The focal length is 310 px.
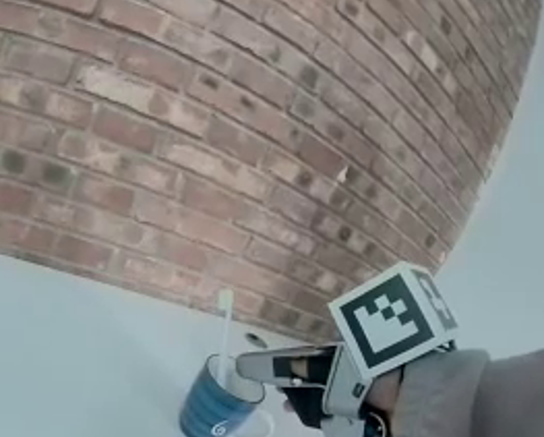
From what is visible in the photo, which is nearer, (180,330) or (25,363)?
(25,363)

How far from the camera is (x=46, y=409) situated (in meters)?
0.220

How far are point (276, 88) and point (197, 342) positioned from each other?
48.7cm

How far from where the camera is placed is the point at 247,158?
613mm

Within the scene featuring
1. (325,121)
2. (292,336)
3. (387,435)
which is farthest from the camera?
(292,336)

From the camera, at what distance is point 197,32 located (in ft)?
1.683

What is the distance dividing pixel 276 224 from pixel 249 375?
0.422 meters

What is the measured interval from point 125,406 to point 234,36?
0.602 metres

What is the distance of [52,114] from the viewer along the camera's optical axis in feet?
1.408

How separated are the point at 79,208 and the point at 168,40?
31.9 centimetres

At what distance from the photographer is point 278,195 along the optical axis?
2.189ft

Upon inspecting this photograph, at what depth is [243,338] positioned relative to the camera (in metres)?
0.645

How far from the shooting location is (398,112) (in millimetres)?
757

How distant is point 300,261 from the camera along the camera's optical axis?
74.4 centimetres

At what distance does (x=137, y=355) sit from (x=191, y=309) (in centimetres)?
24.3

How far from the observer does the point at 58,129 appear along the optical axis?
438 mm

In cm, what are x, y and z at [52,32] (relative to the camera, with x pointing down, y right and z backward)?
(-31.7, -30.0, -40.1)

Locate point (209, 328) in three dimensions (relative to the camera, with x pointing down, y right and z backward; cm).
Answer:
(22.0, -11.8, -60.7)

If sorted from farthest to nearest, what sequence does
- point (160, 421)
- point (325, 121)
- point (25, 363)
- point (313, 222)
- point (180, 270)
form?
point (313, 222) > point (325, 121) > point (180, 270) > point (160, 421) > point (25, 363)

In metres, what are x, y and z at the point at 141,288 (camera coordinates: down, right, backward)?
(0.133, -0.253, -0.575)

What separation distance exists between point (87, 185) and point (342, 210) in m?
0.536

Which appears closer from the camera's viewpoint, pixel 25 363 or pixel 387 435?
pixel 387 435

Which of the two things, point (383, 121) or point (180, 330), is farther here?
point (383, 121)
